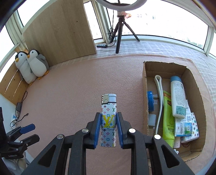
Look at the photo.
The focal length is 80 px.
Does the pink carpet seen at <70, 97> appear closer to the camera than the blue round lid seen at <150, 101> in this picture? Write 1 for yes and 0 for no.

0

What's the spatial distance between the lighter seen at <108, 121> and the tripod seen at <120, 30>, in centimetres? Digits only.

38.9

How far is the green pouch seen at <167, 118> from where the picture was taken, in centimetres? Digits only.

15.4

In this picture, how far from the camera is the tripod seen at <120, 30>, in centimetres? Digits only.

30.6

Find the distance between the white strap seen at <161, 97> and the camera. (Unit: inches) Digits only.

7.7

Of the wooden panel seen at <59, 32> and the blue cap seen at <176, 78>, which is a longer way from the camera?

wooden panel

